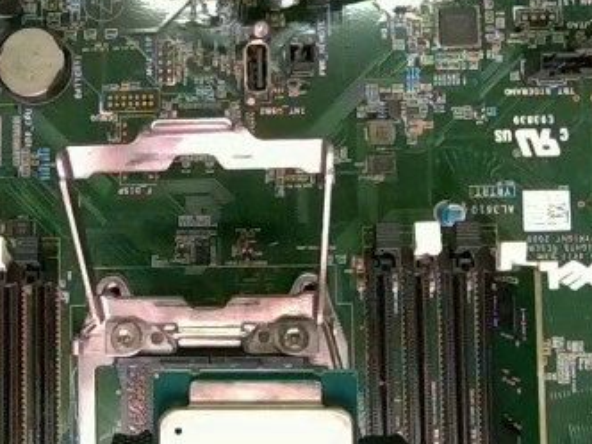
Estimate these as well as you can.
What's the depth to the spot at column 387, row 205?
8.0 inches
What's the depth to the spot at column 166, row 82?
7.9 inches
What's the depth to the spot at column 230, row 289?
7.9 inches
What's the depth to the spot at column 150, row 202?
7.9 inches
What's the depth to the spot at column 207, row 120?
7.7 inches
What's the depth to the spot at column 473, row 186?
8.1 inches
